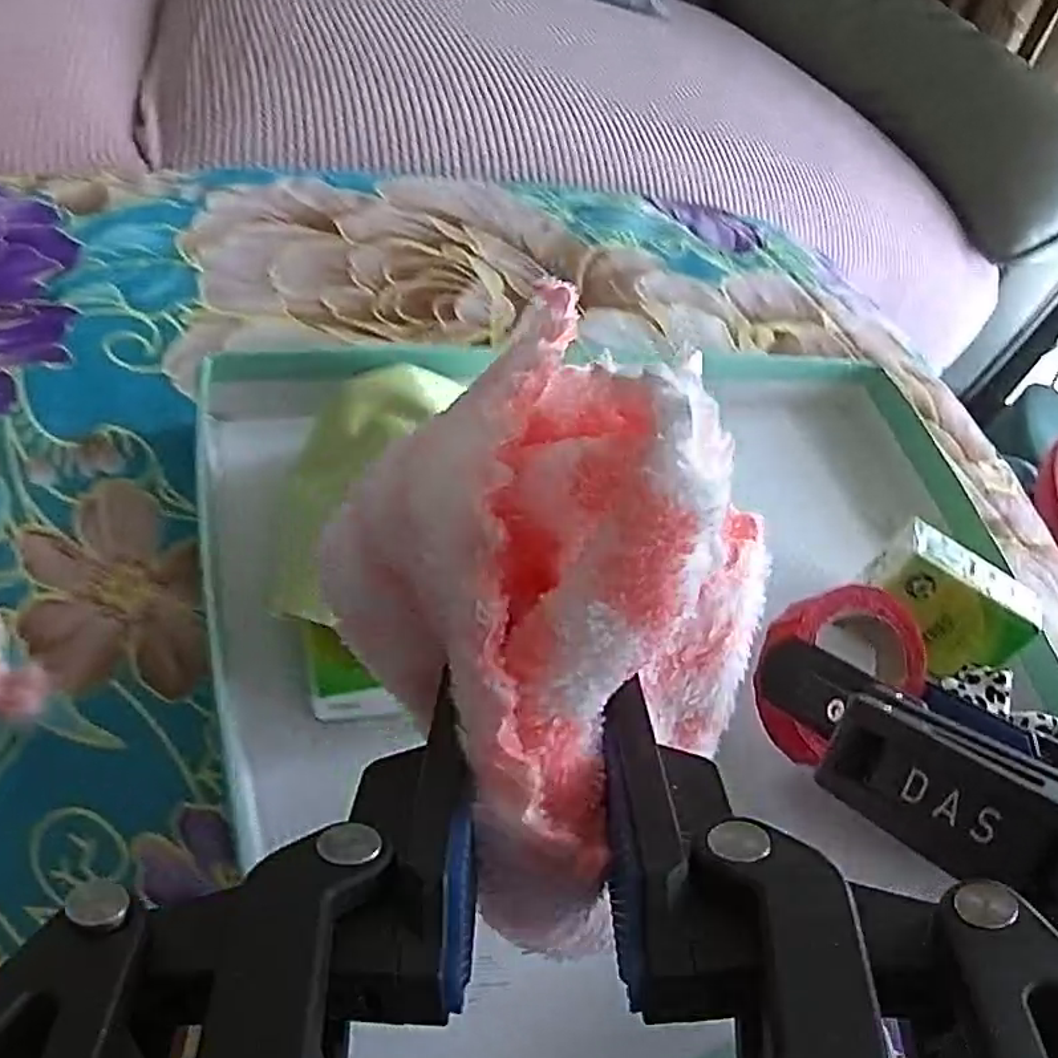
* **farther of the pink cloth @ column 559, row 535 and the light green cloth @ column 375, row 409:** The light green cloth
